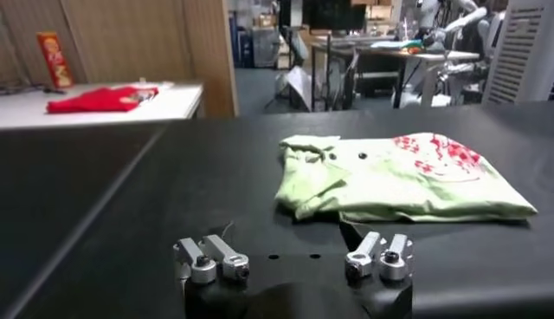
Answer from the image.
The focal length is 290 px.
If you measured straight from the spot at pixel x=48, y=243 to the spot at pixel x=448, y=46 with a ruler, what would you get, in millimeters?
3122 millimeters
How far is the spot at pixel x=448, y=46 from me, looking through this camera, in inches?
101.6 inches
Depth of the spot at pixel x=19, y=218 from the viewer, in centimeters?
37.3 centimeters
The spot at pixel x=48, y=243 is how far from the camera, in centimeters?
32.9 centimeters
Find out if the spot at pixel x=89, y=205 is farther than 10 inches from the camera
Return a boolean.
true
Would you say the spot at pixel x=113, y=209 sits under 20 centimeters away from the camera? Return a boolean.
false
